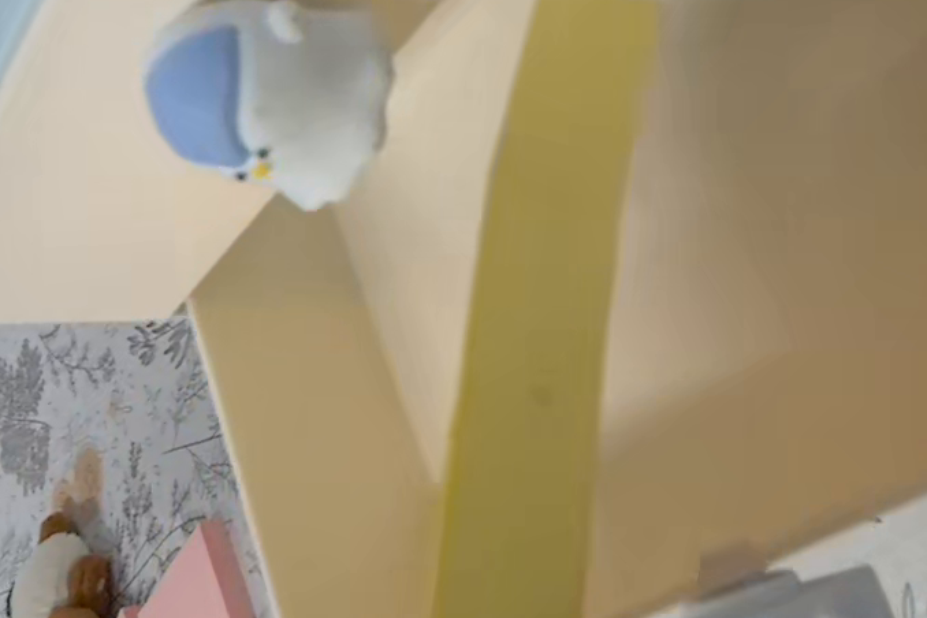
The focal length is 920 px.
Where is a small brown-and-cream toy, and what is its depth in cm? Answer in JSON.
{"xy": [66, 585], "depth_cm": 46.6}
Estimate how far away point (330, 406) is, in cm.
21.0
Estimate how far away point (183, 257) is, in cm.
18.0
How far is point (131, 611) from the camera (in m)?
0.45
